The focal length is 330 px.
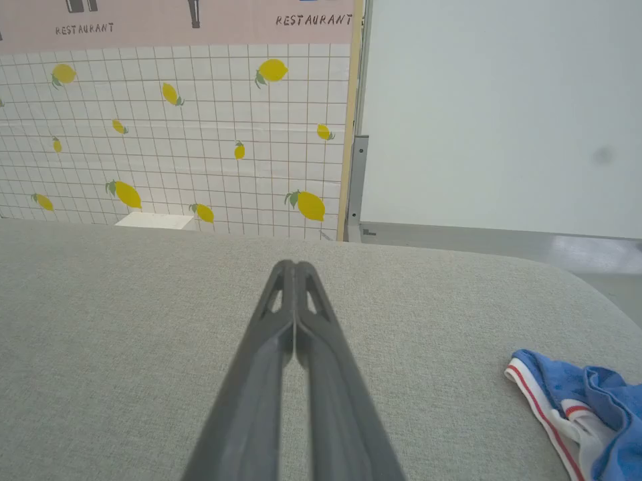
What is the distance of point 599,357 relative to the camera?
0.313 m

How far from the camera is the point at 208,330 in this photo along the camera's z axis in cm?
29.8

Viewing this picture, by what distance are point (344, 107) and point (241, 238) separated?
1.733ft

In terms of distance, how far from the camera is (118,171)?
97.5 centimetres

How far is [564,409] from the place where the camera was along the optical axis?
24.4 cm

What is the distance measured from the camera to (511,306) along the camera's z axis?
0.368 metres

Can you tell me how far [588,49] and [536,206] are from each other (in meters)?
0.444

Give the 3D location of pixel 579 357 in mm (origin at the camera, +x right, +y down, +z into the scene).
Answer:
(226, 103, 312)

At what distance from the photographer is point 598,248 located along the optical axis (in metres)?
1.182

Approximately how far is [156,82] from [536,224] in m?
1.232

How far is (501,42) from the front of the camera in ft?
2.995

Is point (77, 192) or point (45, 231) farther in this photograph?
point (77, 192)

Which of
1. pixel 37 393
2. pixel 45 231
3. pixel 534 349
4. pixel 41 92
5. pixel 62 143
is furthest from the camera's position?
pixel 62 143

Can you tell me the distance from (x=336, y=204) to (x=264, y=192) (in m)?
0.215

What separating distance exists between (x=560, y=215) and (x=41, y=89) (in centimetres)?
163.4

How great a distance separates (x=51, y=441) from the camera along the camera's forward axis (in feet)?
0.661

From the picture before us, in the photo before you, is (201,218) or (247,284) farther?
(201,218)

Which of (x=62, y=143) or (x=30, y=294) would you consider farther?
(x=62, y=143)

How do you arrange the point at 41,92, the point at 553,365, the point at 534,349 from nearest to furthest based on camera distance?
the point at 553,365 → the point at 534,349 → the point at 41,92

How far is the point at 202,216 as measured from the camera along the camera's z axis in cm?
103.0

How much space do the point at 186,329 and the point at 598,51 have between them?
1185 millimetres

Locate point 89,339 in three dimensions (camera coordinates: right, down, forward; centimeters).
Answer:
(-20.9, 9.0, 27.7)

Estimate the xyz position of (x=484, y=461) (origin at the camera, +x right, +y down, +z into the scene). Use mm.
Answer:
(105, 143, 223)
